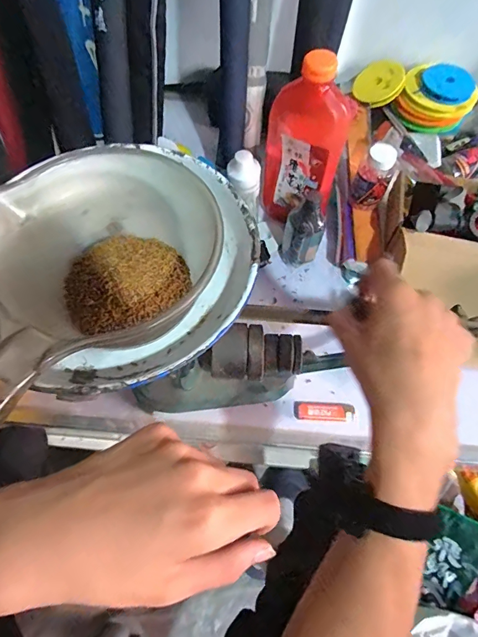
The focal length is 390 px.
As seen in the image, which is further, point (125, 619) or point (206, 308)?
point (125, 619)

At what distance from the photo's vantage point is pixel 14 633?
1.518 feet

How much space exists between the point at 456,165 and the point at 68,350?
0.697 metres

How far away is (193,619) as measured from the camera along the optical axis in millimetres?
783

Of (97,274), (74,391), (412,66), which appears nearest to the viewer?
(74,391)

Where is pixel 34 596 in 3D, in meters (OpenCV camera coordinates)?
(-0.102, 0.138, 0.195)

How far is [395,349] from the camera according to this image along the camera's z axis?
0.281 meters

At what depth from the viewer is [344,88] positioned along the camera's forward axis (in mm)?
802

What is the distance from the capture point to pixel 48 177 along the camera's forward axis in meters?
0.404

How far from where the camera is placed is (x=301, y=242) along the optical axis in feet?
1.935

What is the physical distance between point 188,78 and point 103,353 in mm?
689

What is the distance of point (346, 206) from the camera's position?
653mm

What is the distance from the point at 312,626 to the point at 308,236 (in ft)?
1.500

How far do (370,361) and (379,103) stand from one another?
0.640 m

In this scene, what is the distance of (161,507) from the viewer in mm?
203

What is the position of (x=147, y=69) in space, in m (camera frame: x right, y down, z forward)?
(-0.124, -0.339, 0.534)

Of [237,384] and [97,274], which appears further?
[237,384]

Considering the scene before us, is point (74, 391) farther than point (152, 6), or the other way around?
point (152, 6)

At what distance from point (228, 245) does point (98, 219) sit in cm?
14.6

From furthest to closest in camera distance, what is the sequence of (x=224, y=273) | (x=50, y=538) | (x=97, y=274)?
(x=224, y=273)
(x=97, y=274)
(x=50, y=538)

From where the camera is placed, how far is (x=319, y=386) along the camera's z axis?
22.14 inches

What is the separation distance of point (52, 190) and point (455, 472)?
83.3cm

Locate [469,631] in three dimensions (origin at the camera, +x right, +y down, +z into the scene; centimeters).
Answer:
(33.4, 45.3, 56.8)
